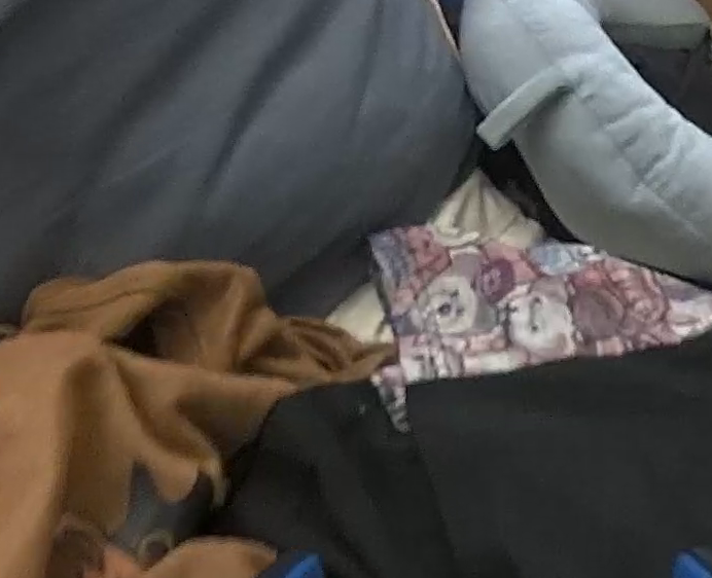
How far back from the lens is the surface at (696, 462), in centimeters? 27.2
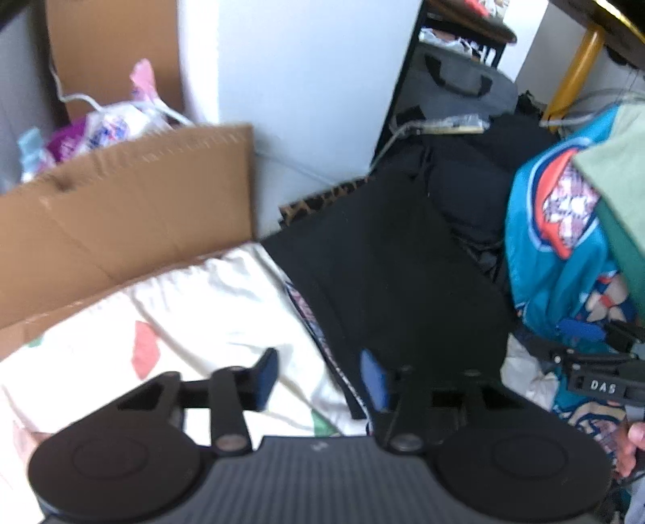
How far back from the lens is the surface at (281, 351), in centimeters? 37.5
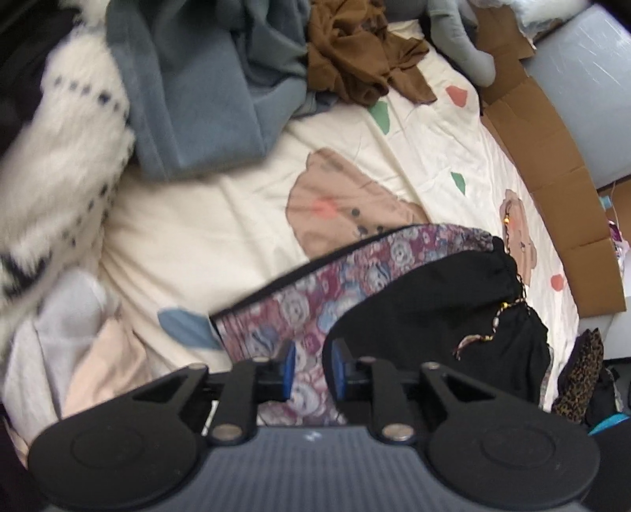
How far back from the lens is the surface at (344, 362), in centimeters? 11.0
